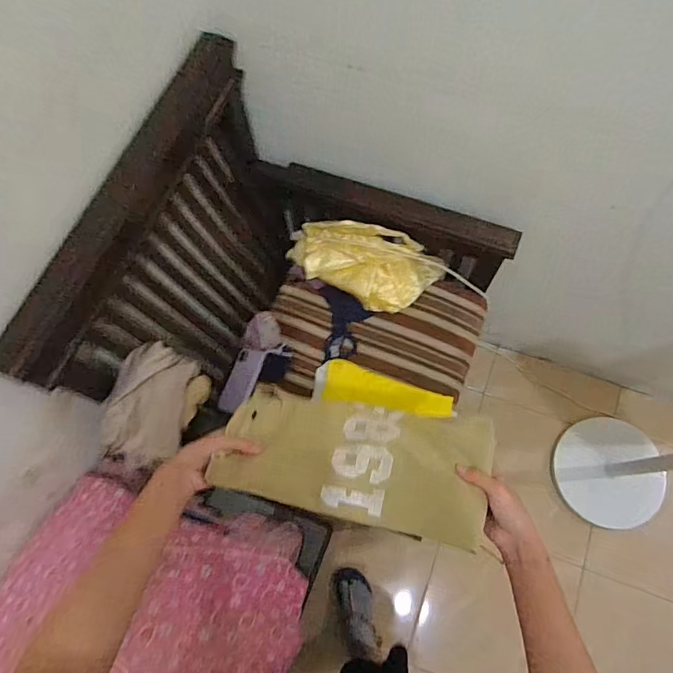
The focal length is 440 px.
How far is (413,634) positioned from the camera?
3.648 ft

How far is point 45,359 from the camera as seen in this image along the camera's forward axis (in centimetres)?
63.4

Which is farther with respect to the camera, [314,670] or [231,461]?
[314,670]

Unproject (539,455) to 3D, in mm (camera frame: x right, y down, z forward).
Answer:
(643, 379, 1332)

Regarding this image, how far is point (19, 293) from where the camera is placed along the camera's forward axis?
66.4 cm

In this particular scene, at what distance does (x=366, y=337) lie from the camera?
103.9 centimetres

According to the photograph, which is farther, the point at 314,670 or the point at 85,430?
the point at 314,670

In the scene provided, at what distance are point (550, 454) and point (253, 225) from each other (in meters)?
1.09

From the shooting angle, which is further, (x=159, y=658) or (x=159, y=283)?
(x=159, y=283)

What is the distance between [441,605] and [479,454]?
82.7 cm

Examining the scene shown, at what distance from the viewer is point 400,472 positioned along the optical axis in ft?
1.74

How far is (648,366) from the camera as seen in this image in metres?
1.06

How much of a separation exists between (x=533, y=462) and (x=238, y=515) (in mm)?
956

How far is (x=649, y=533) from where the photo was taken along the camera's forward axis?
4.094 feet

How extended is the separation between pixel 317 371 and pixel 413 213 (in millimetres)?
464

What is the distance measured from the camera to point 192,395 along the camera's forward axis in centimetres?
78.1

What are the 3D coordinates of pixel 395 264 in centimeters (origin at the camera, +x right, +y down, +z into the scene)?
(13.7, -15.9, 101.9)

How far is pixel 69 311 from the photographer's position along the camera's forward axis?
0.65 m

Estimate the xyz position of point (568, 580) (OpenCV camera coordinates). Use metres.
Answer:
(0.678, 0.713, 1.188)

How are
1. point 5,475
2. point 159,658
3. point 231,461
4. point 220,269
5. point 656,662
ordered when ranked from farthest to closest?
point 656,662 → point 220,269 → point 5,475 → point 159,658 → point 231,461

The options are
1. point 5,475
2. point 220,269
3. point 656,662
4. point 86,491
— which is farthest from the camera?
point 656,662

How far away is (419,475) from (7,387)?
646mm

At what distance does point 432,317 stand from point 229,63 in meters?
0.65
